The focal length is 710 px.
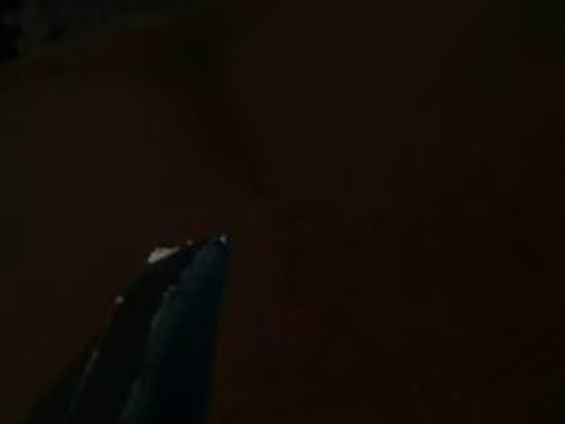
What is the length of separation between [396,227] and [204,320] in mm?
281

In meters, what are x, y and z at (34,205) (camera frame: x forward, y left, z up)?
(0.428, 0.141, 0.005)

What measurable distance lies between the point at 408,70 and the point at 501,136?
0.327 ft

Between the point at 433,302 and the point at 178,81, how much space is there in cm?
27.4

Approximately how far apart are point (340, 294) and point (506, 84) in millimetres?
213

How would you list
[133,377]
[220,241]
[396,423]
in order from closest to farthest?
[133,377] → [220,241] → [396,423]

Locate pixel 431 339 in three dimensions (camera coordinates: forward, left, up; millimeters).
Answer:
(315, -66, -56)

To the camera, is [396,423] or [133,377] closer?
[133,377]

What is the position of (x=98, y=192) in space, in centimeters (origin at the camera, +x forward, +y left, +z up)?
(42.9, 10.5, 1.2)

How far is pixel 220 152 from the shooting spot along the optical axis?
446 millimetres

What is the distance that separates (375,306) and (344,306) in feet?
0.048

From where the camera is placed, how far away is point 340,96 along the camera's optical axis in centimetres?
47.8

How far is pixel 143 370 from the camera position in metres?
0.080

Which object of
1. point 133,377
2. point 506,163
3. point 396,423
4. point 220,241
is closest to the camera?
point 133,377

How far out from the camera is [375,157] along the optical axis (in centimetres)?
42.2

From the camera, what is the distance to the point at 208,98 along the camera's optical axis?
0.498m

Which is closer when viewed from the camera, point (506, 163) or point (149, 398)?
point (149, 398)

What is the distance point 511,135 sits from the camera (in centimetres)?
42.4

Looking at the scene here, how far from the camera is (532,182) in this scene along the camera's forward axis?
38.7cm

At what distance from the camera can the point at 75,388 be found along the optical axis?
80 mm

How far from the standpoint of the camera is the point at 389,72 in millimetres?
495

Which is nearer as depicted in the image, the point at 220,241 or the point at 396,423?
the point at 220,241

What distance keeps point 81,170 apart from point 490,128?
252 mm
